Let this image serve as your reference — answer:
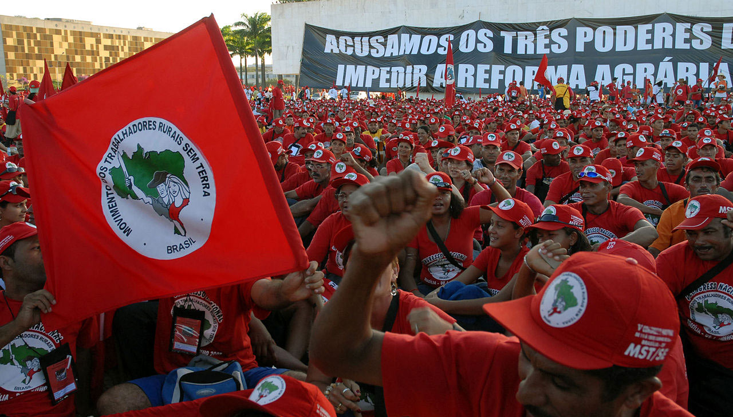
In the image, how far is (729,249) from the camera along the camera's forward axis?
362cm

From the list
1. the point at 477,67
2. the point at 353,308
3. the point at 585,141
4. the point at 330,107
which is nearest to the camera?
the point at 353,308

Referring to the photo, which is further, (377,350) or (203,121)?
(203,121)

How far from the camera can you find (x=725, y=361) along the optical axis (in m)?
3.48

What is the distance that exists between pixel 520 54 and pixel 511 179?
30.4m

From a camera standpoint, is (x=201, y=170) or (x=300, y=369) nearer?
(x=201, y=170)

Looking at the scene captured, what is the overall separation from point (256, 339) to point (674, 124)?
1485 centimetres

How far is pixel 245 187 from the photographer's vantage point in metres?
2.77

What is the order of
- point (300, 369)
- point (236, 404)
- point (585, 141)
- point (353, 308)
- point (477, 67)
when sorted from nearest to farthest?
point (353, 308)
point (236, 404)
point (300, 369)
point (585, 141)
point (477, 67)

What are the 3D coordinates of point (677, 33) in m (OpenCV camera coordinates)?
(18.36, -10.32, 32.25)

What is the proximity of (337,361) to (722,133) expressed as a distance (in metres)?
14.2

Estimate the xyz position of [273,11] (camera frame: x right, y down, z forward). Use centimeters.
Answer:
(-699, -1482, 4106)

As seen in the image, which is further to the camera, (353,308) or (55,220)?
(55,220)

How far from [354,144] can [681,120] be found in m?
12.1

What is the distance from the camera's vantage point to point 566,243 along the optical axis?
402 cm

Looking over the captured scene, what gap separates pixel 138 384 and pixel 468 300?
2.22 meters

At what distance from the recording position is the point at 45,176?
2.86m

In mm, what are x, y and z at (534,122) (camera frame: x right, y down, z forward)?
(5021, -2566, 16391)

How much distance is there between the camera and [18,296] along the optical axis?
10.1 ft

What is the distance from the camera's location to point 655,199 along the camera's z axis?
6.60m

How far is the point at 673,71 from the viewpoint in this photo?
3191 cm

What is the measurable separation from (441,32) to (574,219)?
34.3 m

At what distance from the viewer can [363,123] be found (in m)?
17.6
